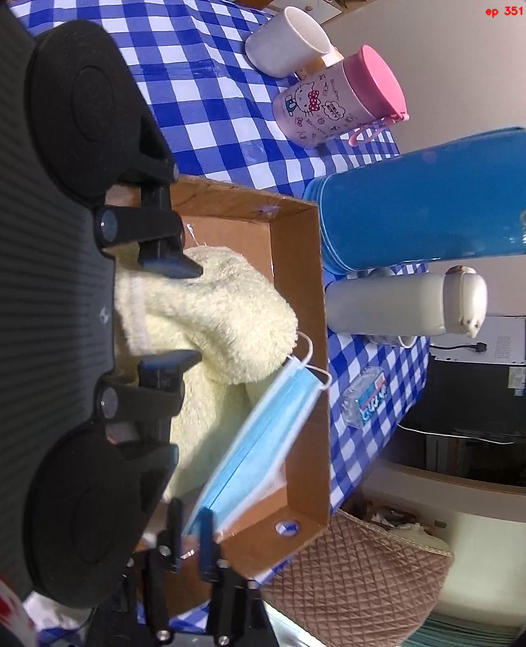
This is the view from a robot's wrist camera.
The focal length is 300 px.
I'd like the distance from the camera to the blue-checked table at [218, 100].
I'd say 252 millimeters.
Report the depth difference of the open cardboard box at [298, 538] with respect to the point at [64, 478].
Looks like 217 millimeters.
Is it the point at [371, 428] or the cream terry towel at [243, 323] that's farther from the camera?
The point at [371, 428] is deeper.
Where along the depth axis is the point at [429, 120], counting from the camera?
It's 727 millimeters away.
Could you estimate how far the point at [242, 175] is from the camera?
The point at [242, 175] sits about 276 millimeters away.
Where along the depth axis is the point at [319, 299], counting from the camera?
Roughly 260 millimeters from the viewpoint.
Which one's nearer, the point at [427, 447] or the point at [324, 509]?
The point at [324, 509] is closest.
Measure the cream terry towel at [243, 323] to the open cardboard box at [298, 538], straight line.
About 256 millimeters, straight-line.
